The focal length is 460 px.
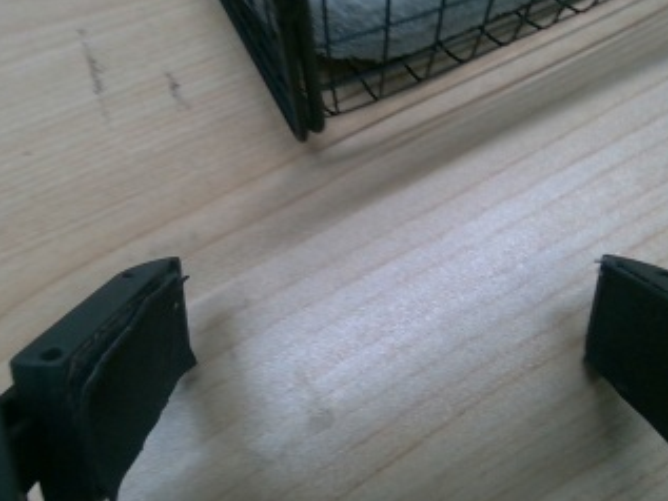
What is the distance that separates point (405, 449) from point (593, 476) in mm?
38

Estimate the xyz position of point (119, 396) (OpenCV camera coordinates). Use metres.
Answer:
(-0.032, 0.022, 0.067)

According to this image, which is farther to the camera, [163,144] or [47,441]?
[163,144]

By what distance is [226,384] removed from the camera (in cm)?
10.3

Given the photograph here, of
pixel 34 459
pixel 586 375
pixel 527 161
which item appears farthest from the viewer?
pixel 527 161

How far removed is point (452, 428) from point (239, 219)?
0.071 meters

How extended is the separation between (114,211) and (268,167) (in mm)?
43

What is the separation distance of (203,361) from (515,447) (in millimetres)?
70

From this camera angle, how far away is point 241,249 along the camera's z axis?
11.5cm

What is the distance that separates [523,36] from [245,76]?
8.3cm

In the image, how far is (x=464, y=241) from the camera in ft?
0.367

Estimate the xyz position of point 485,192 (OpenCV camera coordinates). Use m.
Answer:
(0.039, -0.015, 0.116)

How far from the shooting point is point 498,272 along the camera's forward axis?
0.108 m

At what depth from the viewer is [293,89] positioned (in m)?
0.099

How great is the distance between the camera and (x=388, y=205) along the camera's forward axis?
11.7cm

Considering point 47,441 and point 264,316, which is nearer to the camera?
point 47,441

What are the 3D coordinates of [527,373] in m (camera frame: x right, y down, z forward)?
(0.042, 0.027, 0.099)

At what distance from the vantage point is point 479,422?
9.6 cm

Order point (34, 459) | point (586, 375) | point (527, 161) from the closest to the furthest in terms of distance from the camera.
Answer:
point (34, 459) < point (586, 375) < point (527, 161)

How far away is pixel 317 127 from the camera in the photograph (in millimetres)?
111

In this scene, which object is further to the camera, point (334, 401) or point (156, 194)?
point (156, 194)

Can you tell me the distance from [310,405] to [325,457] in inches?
0.44

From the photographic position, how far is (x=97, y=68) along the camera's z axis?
0.142 meters
